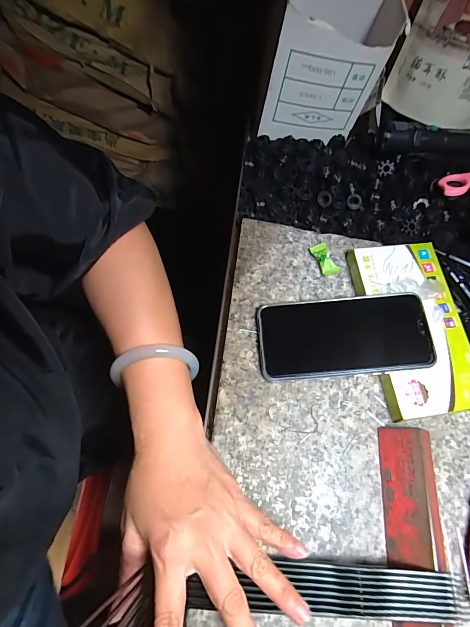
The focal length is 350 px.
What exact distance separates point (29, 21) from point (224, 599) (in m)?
1.243

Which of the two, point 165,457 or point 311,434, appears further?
point 311,434

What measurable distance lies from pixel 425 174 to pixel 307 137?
14.8 centimetres

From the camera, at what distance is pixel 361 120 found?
43.1 cm

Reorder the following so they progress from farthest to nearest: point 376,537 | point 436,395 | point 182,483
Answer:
point 436,395, point 376,537, point 182,483

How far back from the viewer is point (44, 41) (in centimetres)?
94.5

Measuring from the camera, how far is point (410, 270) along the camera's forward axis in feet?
1.218

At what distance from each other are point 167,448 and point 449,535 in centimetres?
25.3

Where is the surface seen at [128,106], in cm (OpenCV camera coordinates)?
(-31.6, -61.9, 108.7)

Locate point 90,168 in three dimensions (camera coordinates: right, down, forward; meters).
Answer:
(-0.110, -0.110, 0.276)

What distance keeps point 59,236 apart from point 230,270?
0.182m

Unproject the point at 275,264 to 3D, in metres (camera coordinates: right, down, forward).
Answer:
(0.044, -0.051, 0.374)

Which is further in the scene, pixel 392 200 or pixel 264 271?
pixel 392 200

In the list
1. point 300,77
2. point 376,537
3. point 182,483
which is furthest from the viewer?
point 300,77

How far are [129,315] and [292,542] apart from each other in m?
0.215

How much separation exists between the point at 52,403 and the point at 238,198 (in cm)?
29.0

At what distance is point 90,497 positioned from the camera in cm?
58.0

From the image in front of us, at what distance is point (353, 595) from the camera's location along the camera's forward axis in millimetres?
253

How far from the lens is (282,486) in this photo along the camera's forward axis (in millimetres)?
292

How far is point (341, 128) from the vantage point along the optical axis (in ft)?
1.439

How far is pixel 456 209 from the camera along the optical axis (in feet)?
1.385

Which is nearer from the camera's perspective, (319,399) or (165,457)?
(165,457)

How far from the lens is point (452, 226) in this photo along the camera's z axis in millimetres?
412
